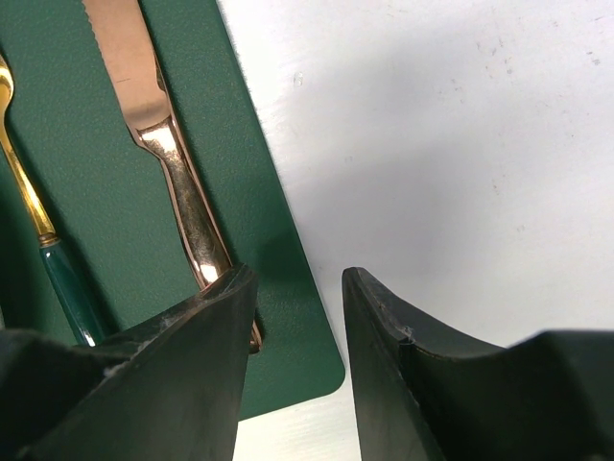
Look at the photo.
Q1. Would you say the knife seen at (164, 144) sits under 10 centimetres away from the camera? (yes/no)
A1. no

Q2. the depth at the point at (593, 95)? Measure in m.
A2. Close to 0.151 metres.

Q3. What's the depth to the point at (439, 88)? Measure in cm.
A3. Somewhere near 14.8 centimetres.

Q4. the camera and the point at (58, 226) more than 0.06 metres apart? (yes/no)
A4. yes

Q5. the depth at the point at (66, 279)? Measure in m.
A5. That's 0.157 metres.

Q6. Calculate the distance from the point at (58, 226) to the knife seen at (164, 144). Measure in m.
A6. Around 0.060 metres.

